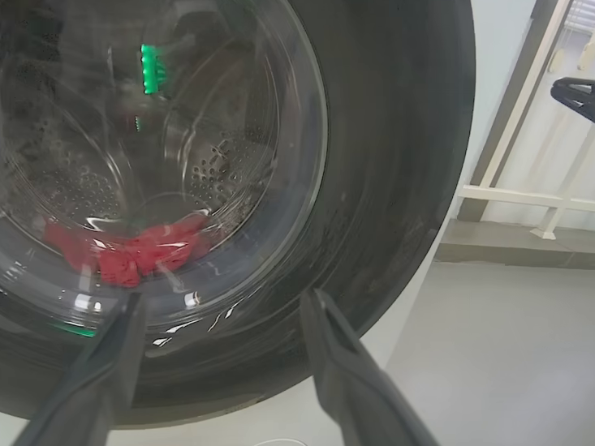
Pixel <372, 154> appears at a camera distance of three hundred nine millimetres.
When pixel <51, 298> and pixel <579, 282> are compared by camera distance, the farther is pixel <579, 282>.
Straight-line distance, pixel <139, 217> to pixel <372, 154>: two hundred twenty-eight millimetres.
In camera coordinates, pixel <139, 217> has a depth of three hundred eighty millimetres.
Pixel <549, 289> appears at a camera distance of one thousand three hundred eighty-three millimetres.
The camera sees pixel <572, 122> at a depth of one thousand five hundred fifty millimetres.
